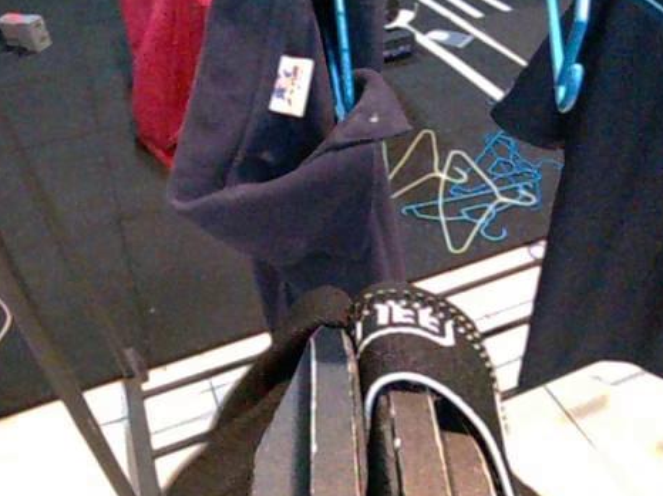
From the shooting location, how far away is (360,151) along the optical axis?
0.297m

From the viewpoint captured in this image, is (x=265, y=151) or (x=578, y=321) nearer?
(x=265, y=151)

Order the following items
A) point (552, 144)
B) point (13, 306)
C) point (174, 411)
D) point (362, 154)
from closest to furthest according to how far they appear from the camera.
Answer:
point (362, 154) < point (13, 306) < point (552, 144) < point (174, 411)

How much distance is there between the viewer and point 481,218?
4.606 ft

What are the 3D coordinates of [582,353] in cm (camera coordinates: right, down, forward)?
(37.3, 15.7, 86.7)

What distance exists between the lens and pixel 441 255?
130.8 cm

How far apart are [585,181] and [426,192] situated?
0.777 meters

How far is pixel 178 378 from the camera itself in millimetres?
1102

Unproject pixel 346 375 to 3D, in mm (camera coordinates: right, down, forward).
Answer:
(2, 18, 83)

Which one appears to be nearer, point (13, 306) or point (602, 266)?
point (13, 306)

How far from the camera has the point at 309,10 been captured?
0.311 meters

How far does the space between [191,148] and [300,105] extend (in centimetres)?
6.8

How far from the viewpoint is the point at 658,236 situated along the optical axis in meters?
0.710

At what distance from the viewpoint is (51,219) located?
79.7 centimetres

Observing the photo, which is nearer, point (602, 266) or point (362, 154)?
point (362, 154)

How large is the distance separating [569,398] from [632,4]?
708 millimetres

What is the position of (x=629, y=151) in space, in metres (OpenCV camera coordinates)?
(0.337, -0.109, 0.663)

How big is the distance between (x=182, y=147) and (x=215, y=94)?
37 mm

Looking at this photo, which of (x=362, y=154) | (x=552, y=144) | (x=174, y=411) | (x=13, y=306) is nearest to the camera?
(x=362, y=154)

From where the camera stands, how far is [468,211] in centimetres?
142.3

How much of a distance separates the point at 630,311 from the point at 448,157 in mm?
867

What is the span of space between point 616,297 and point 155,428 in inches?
30.48

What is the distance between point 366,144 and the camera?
11.62 inches
